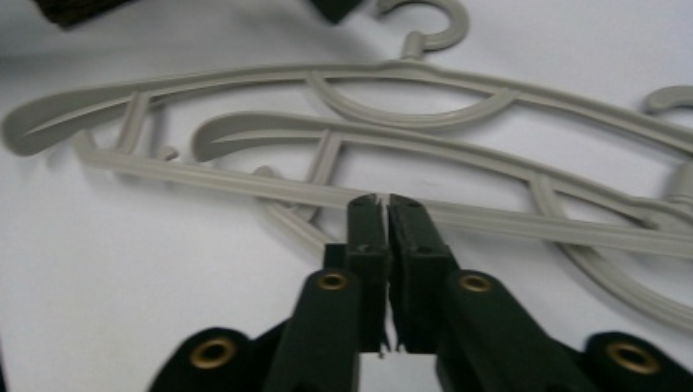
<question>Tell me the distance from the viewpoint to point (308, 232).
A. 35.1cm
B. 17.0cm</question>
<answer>B</answer>
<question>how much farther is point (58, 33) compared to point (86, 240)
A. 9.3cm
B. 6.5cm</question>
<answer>A</answer>
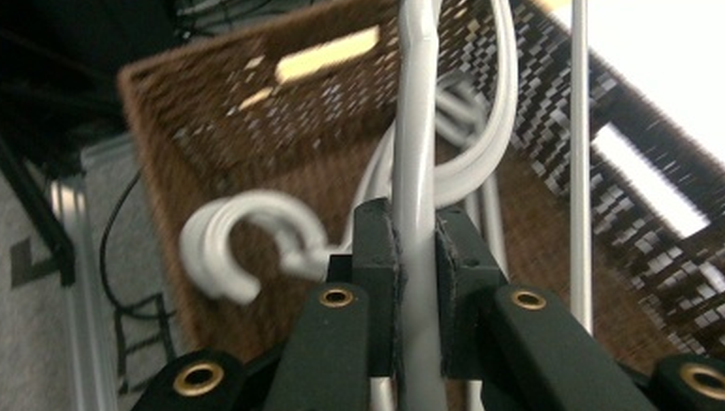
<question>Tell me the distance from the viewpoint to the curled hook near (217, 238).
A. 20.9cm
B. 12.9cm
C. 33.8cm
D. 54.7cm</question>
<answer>A</answer>
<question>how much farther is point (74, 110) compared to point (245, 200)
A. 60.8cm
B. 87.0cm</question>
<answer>B</answer>
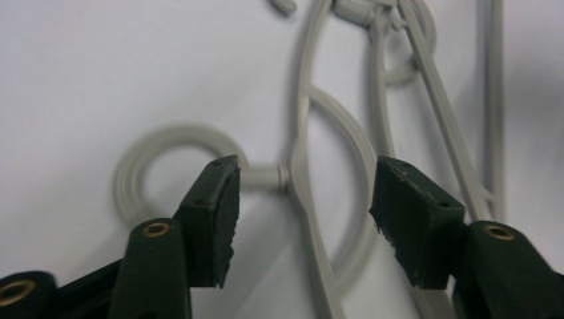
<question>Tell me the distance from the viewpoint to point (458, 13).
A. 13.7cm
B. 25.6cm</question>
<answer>B</answer>
